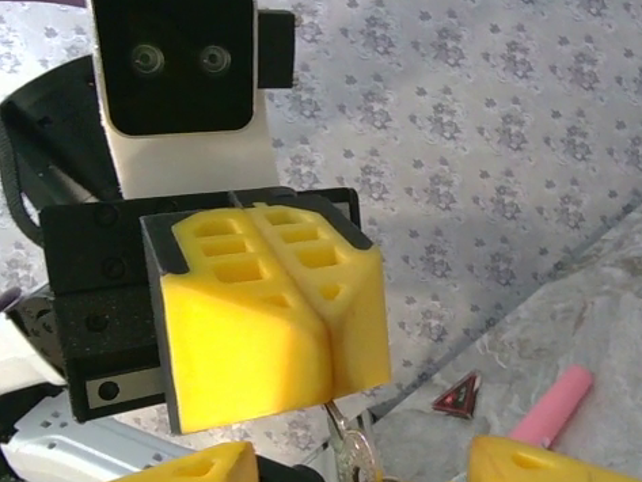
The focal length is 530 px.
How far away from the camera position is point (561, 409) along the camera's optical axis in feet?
1.317

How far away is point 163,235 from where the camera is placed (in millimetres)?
110

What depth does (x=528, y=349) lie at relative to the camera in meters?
0.530

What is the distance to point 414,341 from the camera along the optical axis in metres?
0.672

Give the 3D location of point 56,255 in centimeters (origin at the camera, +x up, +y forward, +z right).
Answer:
(-0.4, 13.5, -6.5)

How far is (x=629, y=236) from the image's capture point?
56.7 cm

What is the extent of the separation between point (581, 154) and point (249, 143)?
601 mm

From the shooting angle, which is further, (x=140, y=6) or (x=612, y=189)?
(x=612, y=189)

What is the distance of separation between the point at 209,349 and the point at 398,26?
1.968 feet

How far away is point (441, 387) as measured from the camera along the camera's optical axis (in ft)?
1.948

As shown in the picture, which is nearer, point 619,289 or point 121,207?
point 121,207

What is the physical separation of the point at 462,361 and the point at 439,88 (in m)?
0.324

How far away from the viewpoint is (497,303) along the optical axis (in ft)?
2.185

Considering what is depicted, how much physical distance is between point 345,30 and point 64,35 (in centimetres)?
31.0

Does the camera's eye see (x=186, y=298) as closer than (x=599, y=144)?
Yes

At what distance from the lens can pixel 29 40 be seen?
60.9 centimetres

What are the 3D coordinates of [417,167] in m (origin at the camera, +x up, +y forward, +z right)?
(0.089, 0.643, 0.118)

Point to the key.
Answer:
[357,459]
